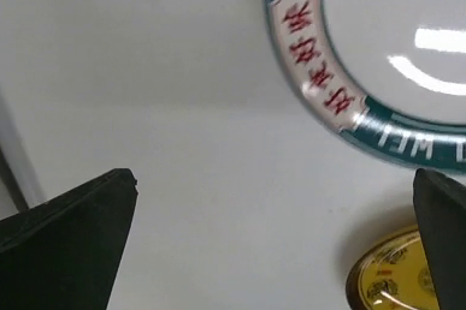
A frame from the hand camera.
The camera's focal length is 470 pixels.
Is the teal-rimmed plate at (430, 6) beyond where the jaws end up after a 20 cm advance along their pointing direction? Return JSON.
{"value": false}
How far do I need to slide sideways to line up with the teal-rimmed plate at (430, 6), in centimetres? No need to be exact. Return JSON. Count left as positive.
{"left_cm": -7}
